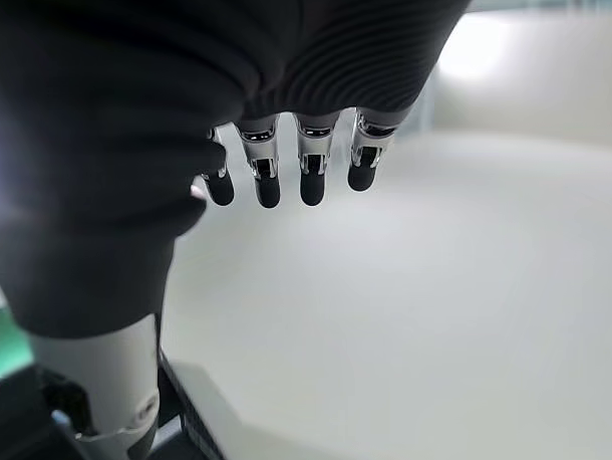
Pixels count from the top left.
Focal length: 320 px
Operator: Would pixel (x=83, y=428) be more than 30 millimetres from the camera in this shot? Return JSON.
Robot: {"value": true}
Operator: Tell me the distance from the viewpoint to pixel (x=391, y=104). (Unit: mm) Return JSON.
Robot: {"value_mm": 91}
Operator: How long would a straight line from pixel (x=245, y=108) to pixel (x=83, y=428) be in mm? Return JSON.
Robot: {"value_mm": 84}
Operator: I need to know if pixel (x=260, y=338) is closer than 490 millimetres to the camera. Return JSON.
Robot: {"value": false}
